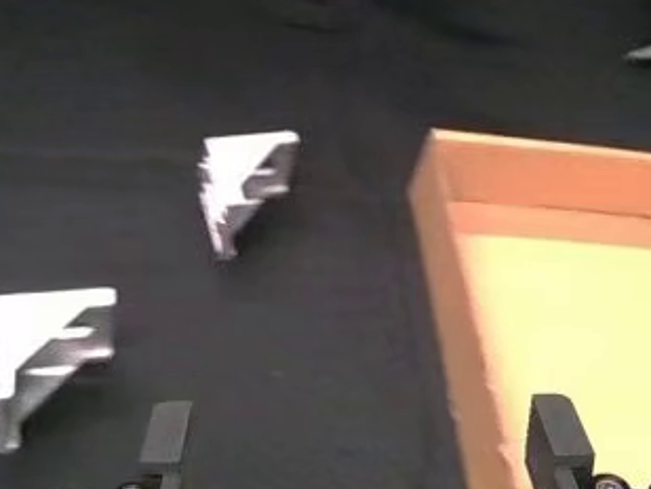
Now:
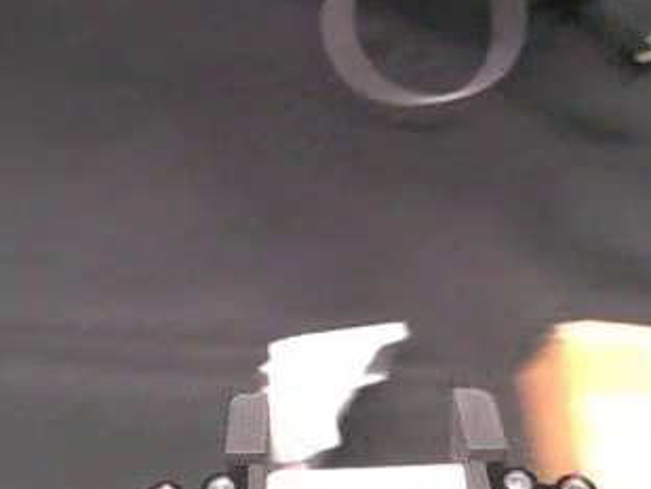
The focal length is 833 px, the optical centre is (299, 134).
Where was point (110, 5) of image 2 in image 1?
out of view
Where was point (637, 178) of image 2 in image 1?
[503, 68]
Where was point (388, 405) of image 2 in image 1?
[296, 208]
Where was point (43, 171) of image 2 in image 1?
[9, 52]
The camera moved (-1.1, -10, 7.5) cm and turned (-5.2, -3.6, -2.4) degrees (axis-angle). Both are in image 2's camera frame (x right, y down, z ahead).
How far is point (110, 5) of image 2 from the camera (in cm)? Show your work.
In image 1: out of view, so can't triangulate
Depth ≈ 41.5 cm
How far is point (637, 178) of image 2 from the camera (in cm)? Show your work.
In image 1: (503, 68)
Lens distortion: small
With the camera's turn undone = (503, 68) rotated by (5.2, 3.6, 2.4) degrees = (566, -1)
Shift in y = -1 - 178 = -179 px
Pixels from centre = -1 - 134 = -135 px
Depth = (focal length · move down - pixels from centre · move ahead) / shift = (833 · (-10) - (-135) · 7.5) / (-179) = (-8330 - (-1012.5)) / (-179) = -7317.5 / (-179) = 40.9 cm
